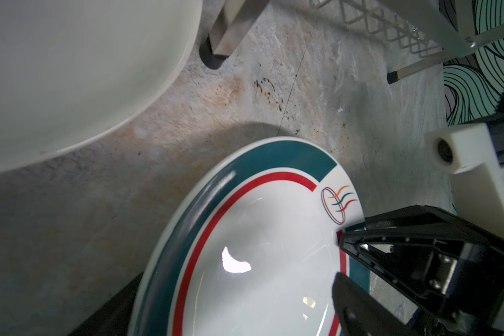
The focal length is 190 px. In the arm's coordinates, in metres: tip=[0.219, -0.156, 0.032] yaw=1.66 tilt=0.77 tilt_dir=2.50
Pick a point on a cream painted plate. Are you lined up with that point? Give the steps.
Cream painted plate: pixel (78, 63)
Spot straight below the gripper: (219, 266)
Offset right in the image ≈ -0.068 m
Offset up in the image ≈ 0.091 m
Image right, in the arm's axes = (cos(yaw), sin(yaw)) = (cos(1.66), sin(1.66)) = (-0.089, 0.996)
Image up, in the arm's axes = (-sin(yaw), cos(yaw)) = (-0.996, -0.089)
Move = offset right × image right + offset up × image up = -0.068 × (-0.089, 0.996) + 0.091 × (-0.996, -0.089) = (-0.085, -0.076) m
Target = tip + move = (0.219, -0.156) + (-0.085, -0.076) = (0.134, -0.232) m
Length of the move = √((-0.085)² + (-0.076)²) = 0.114 m
Lined up (within 0.02 m)? 0.114 ≥ 0.02, so no
